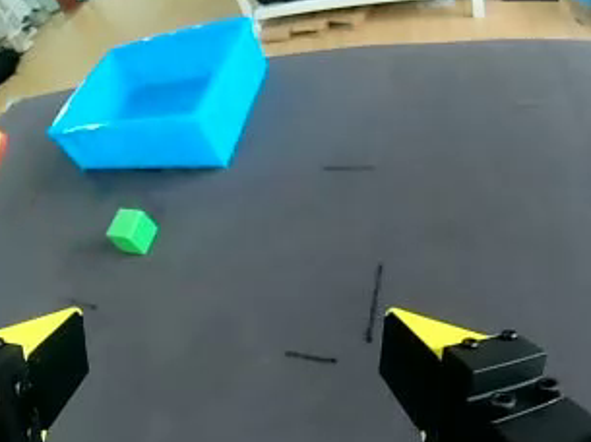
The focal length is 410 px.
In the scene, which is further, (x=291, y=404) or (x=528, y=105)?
(x=528, y=105)

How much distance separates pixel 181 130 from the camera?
0.35 meters

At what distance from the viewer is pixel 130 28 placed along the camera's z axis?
2.53 m

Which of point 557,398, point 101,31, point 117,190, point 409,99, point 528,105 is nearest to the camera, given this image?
point 557,398

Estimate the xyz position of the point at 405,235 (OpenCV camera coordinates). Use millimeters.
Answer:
(82, 12, 299)

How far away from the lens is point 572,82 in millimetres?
321

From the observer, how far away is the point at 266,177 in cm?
37.4

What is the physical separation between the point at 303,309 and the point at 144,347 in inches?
5.24

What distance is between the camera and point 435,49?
0.41 metres

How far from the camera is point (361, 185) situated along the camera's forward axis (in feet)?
1.10

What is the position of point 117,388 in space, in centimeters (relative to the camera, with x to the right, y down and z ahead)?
(-13.8, 14.0, 29.0)

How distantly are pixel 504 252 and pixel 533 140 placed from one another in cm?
11.2

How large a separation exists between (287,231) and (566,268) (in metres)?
0.22

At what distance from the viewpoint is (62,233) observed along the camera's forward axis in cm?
41.6

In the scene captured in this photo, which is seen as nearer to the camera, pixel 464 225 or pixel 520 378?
pixel 520 378

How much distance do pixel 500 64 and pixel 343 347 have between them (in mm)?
316

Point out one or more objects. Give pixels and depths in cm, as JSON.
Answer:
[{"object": "blue box", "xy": [161, 101], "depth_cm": 50.0}, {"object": "green cube", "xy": [132, 233], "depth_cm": 34.6}]

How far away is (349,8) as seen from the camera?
1762 mm
